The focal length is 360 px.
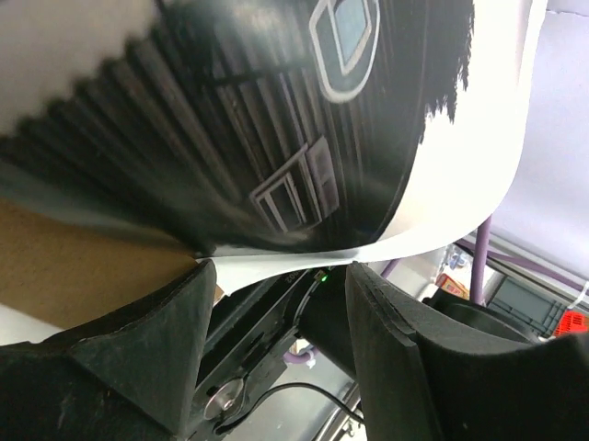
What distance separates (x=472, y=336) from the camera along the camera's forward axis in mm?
71

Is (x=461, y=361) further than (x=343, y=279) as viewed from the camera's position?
No

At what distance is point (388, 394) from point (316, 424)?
52.3cm

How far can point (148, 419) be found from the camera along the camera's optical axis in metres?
0.08

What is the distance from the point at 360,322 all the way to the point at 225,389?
0.14 metres

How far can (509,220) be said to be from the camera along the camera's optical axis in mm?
486

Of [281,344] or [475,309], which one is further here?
[281,344]

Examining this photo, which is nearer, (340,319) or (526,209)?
(340,319)

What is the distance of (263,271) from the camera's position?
15.7cm

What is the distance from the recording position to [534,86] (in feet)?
1.16

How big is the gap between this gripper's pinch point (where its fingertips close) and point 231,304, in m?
0.06

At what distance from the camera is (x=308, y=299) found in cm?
22.0

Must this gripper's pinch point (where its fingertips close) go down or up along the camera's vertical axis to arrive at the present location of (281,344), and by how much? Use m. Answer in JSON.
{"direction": "down", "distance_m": 0.062}

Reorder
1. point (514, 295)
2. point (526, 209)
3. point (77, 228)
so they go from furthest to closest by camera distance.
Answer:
point (514, 295) > point (526, 209) > point (77, 228)

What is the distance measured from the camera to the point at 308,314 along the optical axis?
21.9 centimetres

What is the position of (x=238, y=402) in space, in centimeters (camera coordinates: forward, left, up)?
(23.5, 3.8, -11.7)

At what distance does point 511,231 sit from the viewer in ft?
1.62

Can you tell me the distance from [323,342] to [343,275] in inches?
1.65

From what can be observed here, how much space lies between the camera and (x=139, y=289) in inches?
4.83

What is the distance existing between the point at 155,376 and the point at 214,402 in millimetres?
147

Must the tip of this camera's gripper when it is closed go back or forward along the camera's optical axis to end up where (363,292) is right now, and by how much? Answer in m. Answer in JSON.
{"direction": "back", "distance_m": 0.042}

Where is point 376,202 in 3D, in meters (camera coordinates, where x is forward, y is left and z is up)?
(0.110, -0.024, 0.007)

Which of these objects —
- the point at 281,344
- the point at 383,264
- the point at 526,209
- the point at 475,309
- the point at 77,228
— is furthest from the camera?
the point at 526,209

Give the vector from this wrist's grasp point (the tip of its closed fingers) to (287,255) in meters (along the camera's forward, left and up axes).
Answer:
(-0.014, -0.003, 0.007)

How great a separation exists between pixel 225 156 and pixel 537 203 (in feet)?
1.56

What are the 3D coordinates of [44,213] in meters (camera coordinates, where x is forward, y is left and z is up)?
(0.089, 0.063, 0.003)

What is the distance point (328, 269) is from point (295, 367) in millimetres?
141
